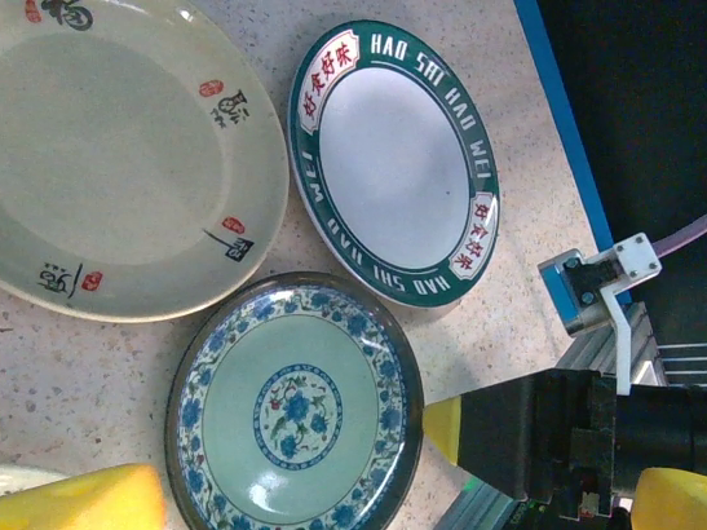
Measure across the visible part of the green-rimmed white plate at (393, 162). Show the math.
Physical size ≈ 17.8 cm
Opposite edges: (338, 26), (449, 303)
Apparent size = √((449 - 338)² + (303 - 26)²) = 298 px
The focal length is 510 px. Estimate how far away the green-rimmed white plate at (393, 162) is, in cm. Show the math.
Distance from the camera = focal length × physical size / apparent size = 510 × 17.8 / 298 = 30.5 cm
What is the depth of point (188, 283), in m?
0.23
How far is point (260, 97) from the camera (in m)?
0.26
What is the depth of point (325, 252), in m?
0.29
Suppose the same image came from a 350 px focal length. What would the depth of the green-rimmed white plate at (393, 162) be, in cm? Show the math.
Distance from the camera = focal length × physical size / apparent size = 350 × 17.8 / 298 = 20.9 cm
